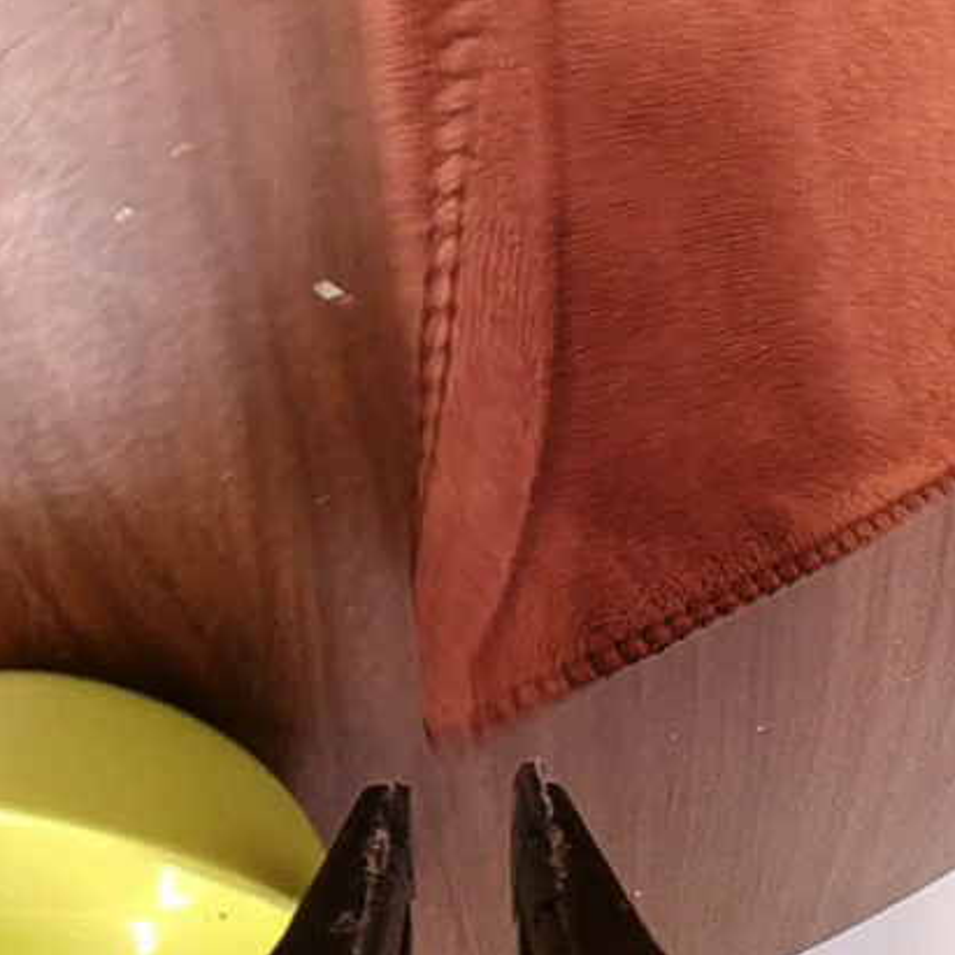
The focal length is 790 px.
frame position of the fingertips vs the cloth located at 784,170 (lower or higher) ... lower
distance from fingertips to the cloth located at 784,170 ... 108 mm
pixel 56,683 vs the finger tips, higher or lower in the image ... higher
